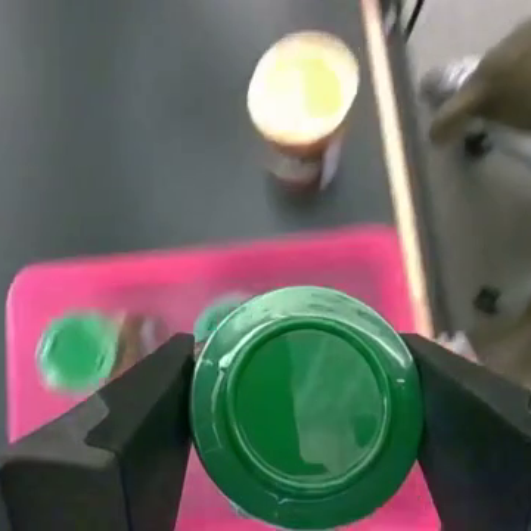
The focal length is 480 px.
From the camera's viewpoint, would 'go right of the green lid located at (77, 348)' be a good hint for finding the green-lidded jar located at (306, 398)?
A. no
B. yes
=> B. yes
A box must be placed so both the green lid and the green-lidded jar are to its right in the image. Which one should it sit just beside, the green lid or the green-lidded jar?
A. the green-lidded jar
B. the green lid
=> B. the green lid
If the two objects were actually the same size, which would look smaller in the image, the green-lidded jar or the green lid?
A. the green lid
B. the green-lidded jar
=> A. the green lid
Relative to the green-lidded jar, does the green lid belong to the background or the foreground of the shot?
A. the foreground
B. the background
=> B. the background
